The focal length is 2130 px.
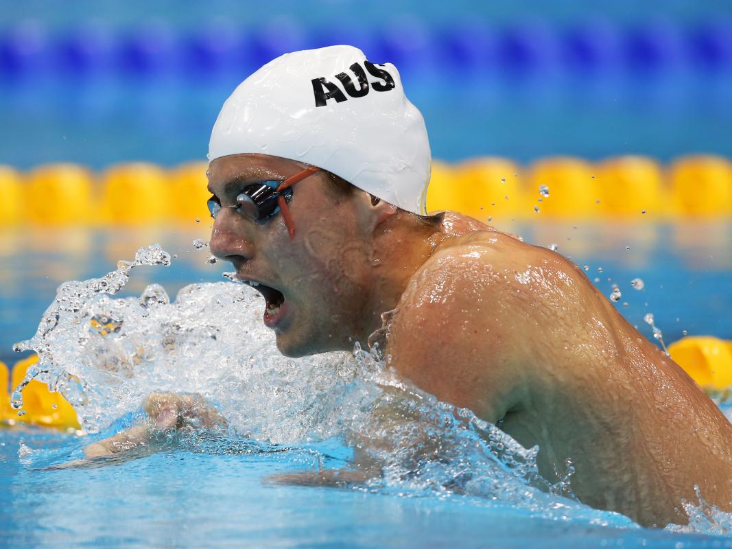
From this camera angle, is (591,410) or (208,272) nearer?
(591,410)

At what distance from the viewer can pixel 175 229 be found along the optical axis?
13980 millimetres

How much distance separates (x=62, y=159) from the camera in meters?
18.6

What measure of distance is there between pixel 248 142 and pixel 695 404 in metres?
1.02

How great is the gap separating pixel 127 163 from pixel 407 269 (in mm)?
14078

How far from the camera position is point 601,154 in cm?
1837

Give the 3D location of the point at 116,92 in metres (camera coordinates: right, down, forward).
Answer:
(-2.98, -2.17, 25.43)

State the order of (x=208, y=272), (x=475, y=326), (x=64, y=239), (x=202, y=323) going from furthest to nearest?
(x=64, y=239) → (x=208, y=272) → (x=202, y=323) → (x=475, y=326)

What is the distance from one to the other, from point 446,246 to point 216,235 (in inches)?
17.7

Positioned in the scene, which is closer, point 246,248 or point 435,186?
point 246,248

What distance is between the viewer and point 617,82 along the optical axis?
86.1 feet

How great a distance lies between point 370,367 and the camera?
4.00 m

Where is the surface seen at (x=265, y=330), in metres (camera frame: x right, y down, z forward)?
(-0.26, 0.14, 5.48)

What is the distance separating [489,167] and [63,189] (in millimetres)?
3047

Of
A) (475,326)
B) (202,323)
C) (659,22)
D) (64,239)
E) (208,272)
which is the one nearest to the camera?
(475,326)

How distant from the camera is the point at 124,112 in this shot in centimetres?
2323

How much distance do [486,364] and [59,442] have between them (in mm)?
2622

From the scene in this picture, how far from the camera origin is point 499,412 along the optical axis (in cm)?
369

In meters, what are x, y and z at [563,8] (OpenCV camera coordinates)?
(2.75, -3.70, 29.63)

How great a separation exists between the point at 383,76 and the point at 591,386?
1037mm

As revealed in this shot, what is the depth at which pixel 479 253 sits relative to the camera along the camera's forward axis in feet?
12.4

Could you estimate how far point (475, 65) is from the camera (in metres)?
27.5

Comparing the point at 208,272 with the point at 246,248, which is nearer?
the point at 246,248
